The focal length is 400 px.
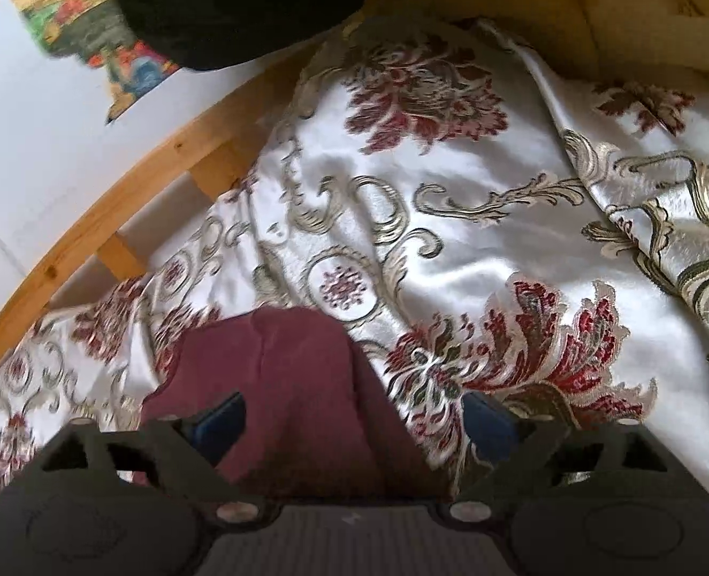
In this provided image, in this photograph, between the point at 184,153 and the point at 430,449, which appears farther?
the point at 184,153

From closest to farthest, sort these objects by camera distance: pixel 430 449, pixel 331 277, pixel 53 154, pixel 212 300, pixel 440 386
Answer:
pixel 430 449, pixel 440 386, pixel 331 277, pixel 212 300, pixel 53 154

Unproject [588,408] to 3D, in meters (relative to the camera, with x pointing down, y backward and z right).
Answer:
(0.050, -0.141, 0.098)

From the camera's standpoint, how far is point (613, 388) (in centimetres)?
13.4

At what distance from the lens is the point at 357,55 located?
373 millimetres

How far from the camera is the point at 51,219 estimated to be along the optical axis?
513mm

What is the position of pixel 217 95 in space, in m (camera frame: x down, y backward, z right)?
(-0.297, -0.534, -0.209)

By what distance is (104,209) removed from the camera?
1.594 feet

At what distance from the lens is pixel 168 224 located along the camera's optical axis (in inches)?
21.57

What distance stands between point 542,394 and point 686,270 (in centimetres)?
8.7

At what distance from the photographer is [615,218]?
178 millimetres

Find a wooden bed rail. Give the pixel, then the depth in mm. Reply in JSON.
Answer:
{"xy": [99, 230], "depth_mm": 494}

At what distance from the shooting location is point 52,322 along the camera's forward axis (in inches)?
19.59

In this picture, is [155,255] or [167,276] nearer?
[167,276]

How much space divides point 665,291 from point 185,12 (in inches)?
14.67

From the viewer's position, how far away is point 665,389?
0.113m

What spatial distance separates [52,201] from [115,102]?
0.631 feet

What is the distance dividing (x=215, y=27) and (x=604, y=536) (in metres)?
0.370

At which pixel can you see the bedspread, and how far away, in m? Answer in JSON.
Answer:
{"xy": [485, 230], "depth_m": 0.245}
